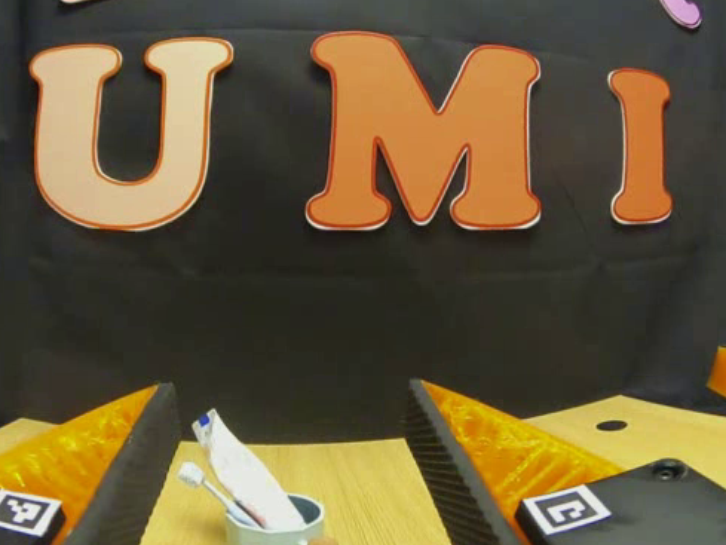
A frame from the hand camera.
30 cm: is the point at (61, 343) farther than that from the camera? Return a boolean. True
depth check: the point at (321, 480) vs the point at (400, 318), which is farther It would be the point at (400, 318).
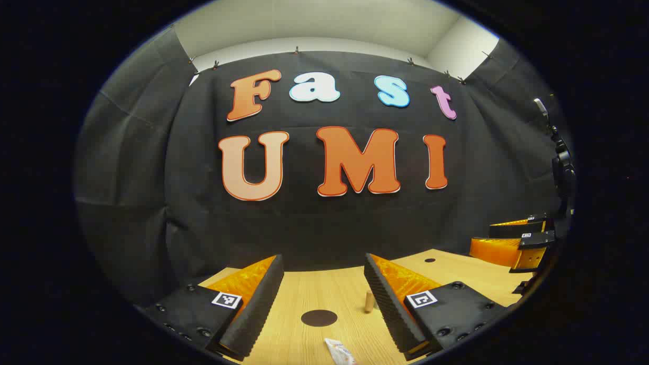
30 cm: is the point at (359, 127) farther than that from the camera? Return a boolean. True
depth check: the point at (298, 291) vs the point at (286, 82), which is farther It would be the point at (286, 82).
